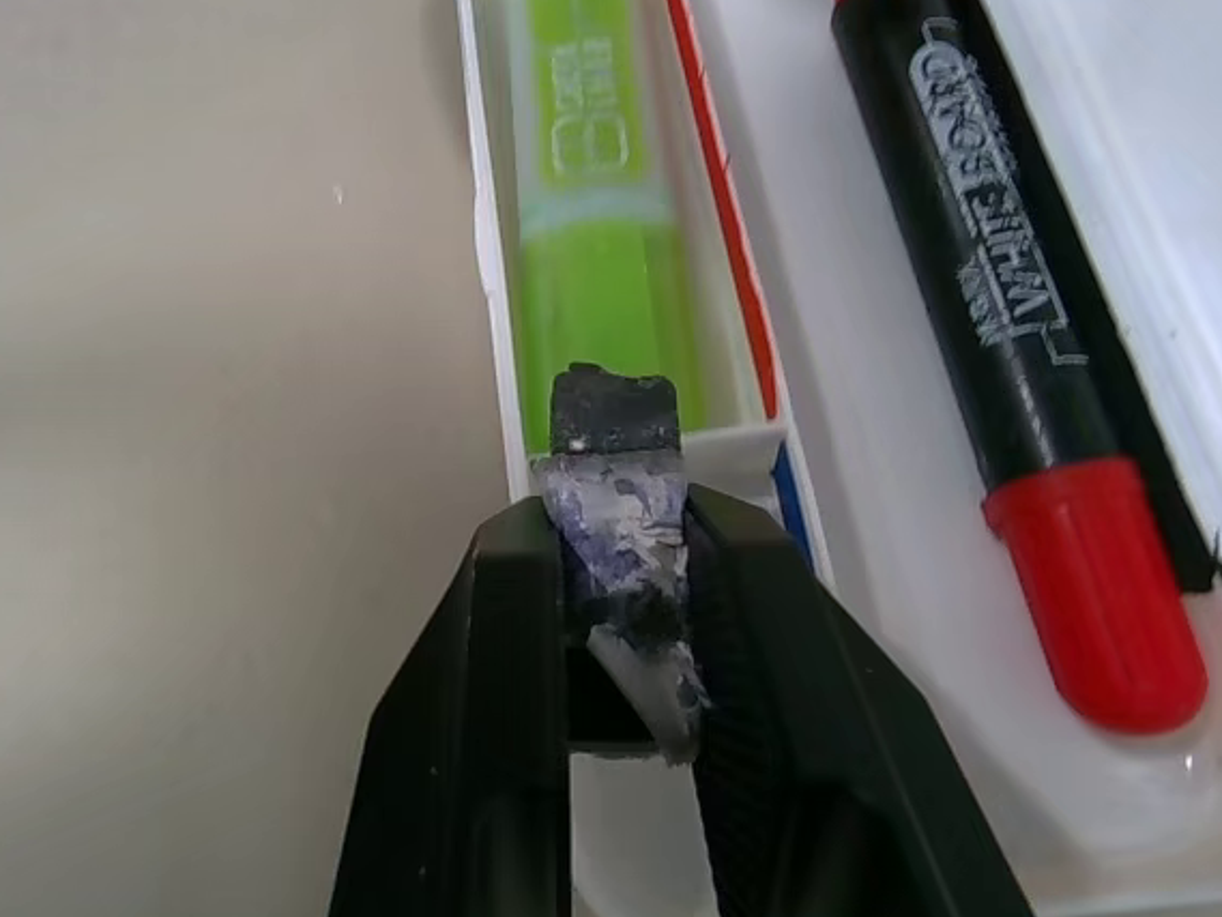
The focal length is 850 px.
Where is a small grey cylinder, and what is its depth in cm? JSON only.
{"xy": [615, 512], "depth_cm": 8.4}
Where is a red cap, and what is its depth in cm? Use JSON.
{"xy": [1083, 576], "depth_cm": 10.5}
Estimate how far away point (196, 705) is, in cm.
12.3
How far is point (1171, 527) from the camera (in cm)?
10.8
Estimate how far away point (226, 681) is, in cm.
12.4
